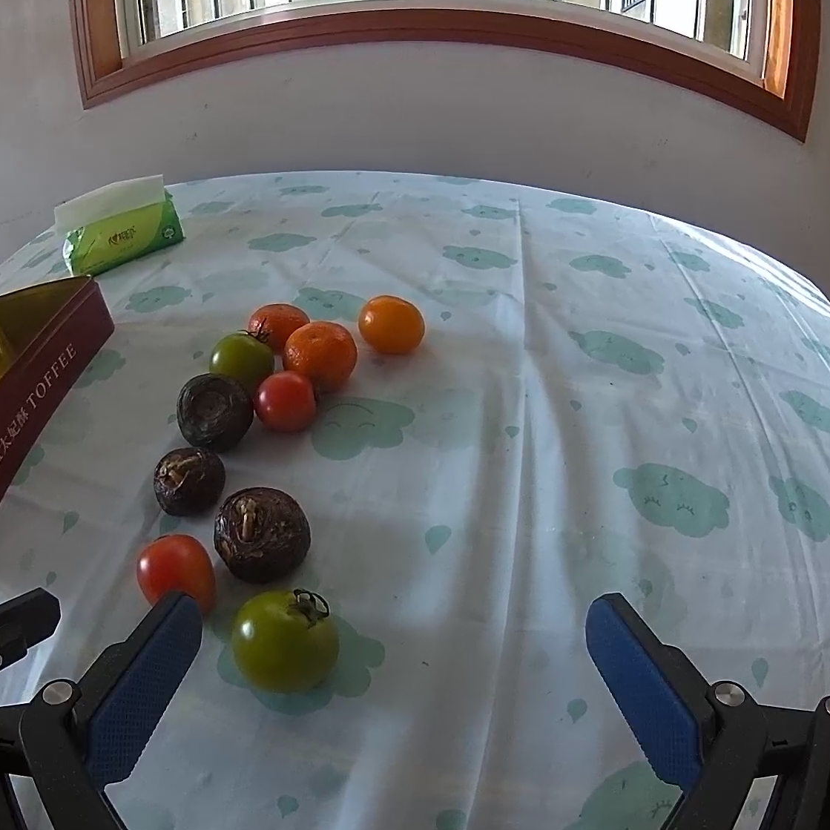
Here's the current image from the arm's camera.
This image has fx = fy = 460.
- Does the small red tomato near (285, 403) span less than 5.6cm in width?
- Yes.
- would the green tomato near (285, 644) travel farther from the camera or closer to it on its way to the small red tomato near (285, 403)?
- Farther.
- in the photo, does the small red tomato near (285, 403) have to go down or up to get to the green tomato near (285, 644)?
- Down.
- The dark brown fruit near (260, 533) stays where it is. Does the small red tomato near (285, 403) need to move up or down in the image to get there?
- Down.
